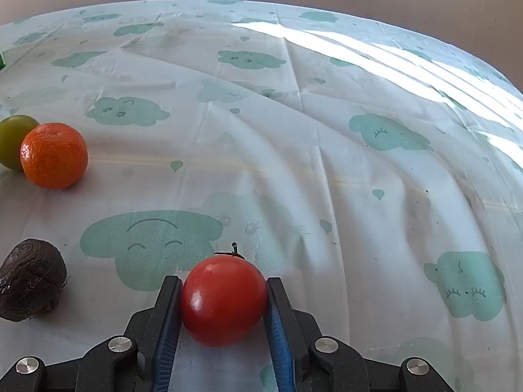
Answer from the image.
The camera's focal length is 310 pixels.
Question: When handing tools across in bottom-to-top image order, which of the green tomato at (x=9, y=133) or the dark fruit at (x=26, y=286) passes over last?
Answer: the green tomato

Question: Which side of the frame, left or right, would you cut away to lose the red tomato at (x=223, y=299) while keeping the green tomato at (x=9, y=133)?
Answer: right

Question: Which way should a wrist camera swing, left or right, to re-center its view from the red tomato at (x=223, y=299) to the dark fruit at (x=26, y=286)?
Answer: left

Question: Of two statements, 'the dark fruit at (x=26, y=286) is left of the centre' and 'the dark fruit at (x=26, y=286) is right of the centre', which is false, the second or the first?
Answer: the second

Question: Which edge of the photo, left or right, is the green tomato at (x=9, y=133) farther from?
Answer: right

